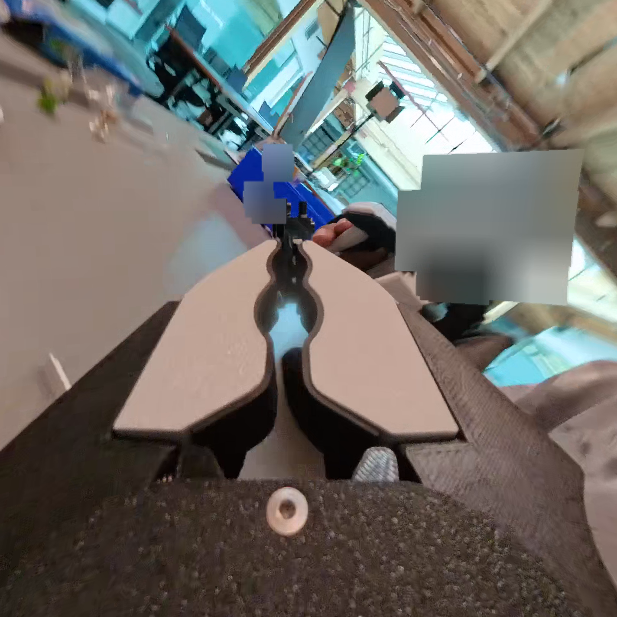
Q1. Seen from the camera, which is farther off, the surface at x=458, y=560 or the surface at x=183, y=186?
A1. surface at x=183, y=186

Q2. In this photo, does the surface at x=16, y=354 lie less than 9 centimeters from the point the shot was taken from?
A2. No.

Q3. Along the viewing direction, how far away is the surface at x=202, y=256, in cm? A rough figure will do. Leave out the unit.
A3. 41

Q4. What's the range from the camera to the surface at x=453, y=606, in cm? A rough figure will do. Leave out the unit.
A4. 5

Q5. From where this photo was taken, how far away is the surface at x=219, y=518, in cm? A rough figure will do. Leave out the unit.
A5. 5

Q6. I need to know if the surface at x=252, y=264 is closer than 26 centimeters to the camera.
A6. Yes.

